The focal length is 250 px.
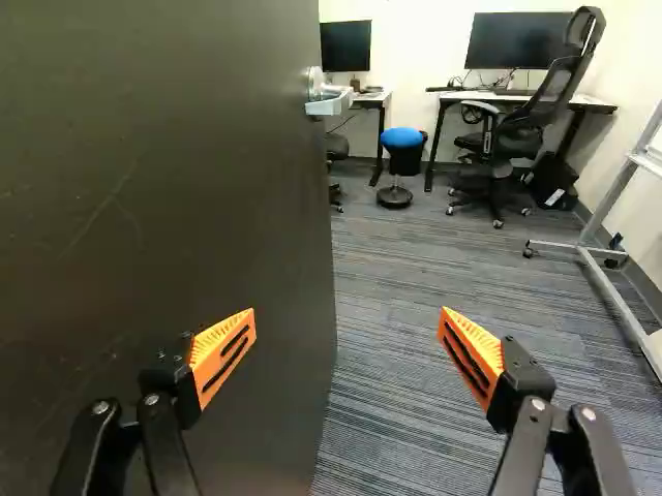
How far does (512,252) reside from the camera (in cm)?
162.2

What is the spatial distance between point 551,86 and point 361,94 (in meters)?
1.42

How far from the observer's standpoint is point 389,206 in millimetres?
2170

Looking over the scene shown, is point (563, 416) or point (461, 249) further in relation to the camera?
point (461, 249)

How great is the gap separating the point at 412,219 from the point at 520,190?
1.25 metres

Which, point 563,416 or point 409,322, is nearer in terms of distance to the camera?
point 563,416

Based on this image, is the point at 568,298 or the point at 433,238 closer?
the point at 568,298

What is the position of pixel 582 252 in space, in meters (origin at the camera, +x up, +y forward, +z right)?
(0.036, 1.423, 1.433)

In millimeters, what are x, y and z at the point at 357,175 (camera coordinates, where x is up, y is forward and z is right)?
(932, 2733, 192)

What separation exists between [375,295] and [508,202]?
167.3cm

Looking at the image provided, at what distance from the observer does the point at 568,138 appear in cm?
211.5

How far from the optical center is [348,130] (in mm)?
2789

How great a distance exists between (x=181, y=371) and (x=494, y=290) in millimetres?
1580

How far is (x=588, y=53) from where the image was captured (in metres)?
1.26

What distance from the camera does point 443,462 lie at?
0.80 meters

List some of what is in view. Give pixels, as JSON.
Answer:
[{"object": "door", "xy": [164, 154]}]

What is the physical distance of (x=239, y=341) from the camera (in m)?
0.17

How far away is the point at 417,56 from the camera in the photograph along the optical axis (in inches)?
87.06
